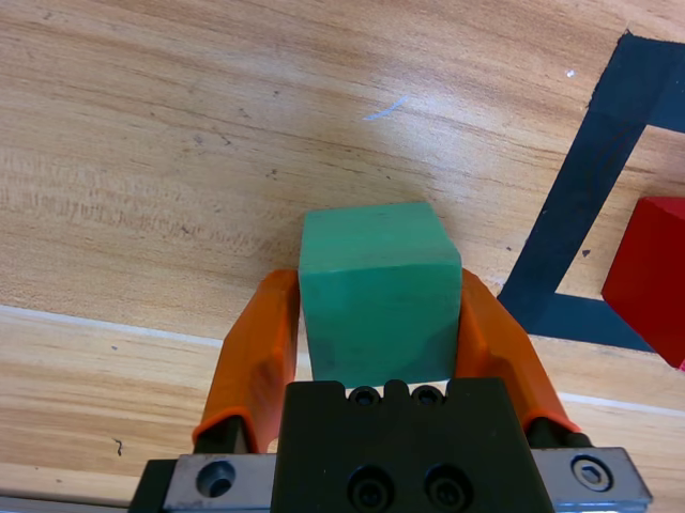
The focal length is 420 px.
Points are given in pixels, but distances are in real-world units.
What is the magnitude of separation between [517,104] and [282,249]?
86 mm

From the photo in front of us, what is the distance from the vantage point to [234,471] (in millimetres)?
74

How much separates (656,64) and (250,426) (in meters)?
0.14

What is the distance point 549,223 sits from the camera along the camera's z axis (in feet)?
0.47

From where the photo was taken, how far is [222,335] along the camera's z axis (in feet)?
0.53

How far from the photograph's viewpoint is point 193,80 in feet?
0.39

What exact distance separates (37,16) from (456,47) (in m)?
0.11

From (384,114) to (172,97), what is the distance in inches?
2.40

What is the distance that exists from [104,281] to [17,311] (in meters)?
0.04

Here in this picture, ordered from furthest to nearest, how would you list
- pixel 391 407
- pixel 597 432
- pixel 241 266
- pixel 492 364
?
pixel 597 432, pixel 241 266, pixel 492 364, pixel 391 407

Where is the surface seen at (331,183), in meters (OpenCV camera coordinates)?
(-0.003, -0.024, 0.133)

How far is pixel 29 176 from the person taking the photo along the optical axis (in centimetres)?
12.9

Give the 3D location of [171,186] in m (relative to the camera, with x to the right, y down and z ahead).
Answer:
(-0.053, -0.023, 0.132)

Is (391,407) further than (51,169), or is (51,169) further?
(51,169)

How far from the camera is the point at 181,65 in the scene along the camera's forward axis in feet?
0.38

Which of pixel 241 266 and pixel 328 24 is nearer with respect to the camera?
pixel 328 24

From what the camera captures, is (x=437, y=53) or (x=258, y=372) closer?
(x=258, y=372)

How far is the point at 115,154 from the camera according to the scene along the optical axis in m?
0.13

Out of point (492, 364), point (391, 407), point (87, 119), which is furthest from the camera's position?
point (87, 119)

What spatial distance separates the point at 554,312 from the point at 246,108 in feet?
0.43

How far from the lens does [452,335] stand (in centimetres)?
11.0

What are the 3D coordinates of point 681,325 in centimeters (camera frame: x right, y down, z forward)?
(9.8, 1.9, 12.0)

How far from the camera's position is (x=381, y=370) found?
11.4 cm
